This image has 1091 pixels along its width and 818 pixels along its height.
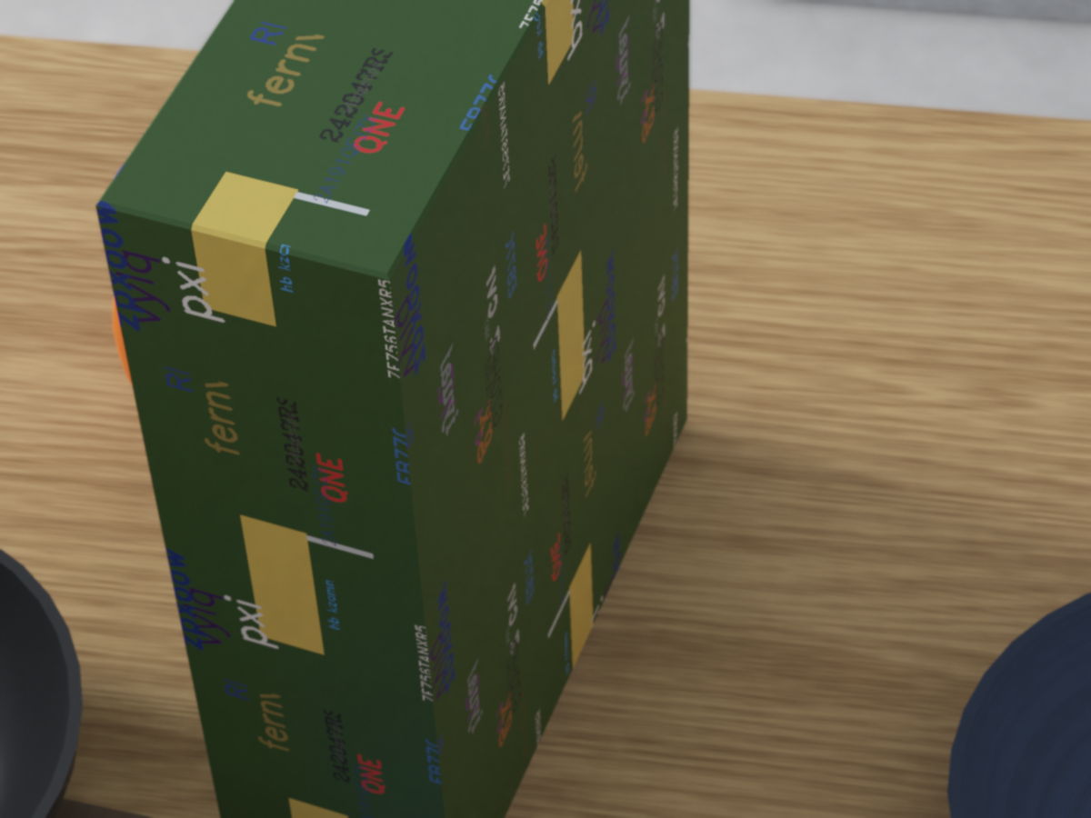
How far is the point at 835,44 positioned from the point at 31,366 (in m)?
1.391

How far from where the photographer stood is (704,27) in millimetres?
2162

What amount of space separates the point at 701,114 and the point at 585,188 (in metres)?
0.245

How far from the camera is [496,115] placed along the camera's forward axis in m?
0.570

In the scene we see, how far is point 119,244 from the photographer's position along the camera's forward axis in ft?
1.822

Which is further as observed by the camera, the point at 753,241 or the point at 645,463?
the point at 753,241

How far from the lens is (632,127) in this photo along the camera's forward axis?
66.9 centimetres

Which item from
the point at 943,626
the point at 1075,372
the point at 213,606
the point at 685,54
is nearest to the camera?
the point at 213,606

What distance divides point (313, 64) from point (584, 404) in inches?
5.73

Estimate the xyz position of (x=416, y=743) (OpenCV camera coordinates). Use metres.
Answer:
(-0.028, 0.073, 0.645)

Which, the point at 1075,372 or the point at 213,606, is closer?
the point at 213,606

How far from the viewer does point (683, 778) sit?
725 millimetres

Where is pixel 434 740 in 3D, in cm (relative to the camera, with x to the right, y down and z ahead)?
(-2.4, 7.2, 64.2)

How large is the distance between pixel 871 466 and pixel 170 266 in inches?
11.26

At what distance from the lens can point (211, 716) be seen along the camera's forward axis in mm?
669

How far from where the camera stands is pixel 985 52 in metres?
2.134

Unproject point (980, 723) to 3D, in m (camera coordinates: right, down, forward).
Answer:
(0.103, 0.075, 0.700)

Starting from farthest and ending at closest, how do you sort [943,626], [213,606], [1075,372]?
1. [1075,372]
2. [943,626]
3. [213,606]

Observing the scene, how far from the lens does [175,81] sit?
0.900m

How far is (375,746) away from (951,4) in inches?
62.23

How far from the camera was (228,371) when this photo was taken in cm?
57.2

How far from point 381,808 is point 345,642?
2.41 inches

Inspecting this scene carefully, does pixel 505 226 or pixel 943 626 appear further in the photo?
pixel 943 626
